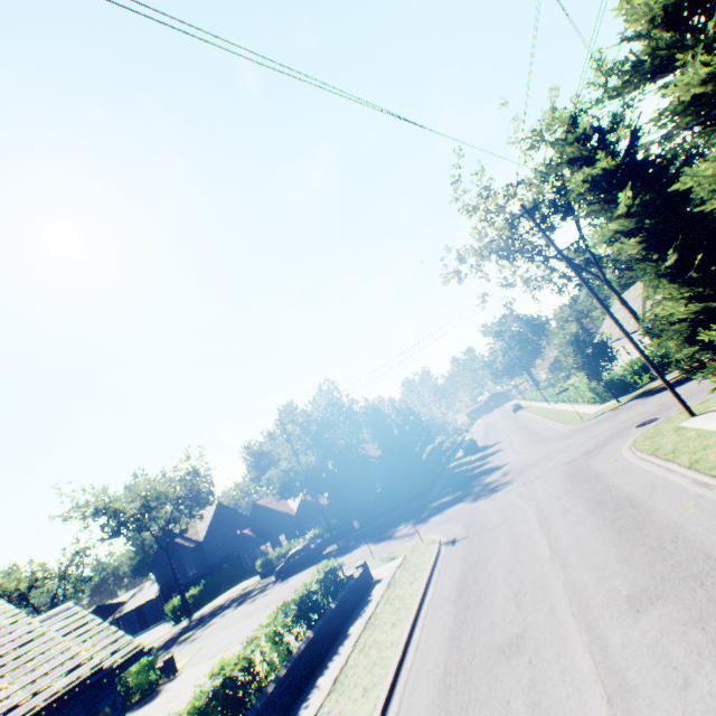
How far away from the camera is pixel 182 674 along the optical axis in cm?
1873

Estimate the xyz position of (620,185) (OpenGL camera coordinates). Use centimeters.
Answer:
(966, 636, -1318)

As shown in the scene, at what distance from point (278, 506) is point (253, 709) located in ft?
135

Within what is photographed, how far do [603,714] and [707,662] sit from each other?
5.26 ft

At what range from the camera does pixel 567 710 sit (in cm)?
540

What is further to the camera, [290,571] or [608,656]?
[290,571]

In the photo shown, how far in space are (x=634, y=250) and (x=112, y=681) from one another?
21011 mm

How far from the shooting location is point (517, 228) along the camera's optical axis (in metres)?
32.3

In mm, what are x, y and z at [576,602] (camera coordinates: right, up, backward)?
(4656, -5204, -7621)

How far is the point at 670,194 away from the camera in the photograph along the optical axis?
12109 mm

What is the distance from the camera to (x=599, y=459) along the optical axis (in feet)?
51.8

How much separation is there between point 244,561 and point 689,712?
51.4 metres

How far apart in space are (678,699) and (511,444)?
30.6 m

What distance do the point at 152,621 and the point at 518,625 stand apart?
2535 inches

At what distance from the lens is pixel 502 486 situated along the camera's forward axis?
20375 millimetres

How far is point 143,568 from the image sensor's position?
7581 cm

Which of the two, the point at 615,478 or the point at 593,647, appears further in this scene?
the point at 615,478

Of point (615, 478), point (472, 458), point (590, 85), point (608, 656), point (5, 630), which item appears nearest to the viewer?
point (608, 656)

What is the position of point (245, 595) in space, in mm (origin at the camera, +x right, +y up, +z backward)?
(-10119, -21395, -32219)

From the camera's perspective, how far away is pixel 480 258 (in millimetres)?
33750

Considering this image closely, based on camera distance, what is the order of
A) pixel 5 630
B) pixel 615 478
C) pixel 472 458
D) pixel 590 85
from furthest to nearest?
pixel 472 458 → pixel 590 85 → pixel 615 478 → pixel 5 630

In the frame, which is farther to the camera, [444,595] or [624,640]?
[444,595]

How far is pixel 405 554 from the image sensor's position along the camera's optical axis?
1744 cm
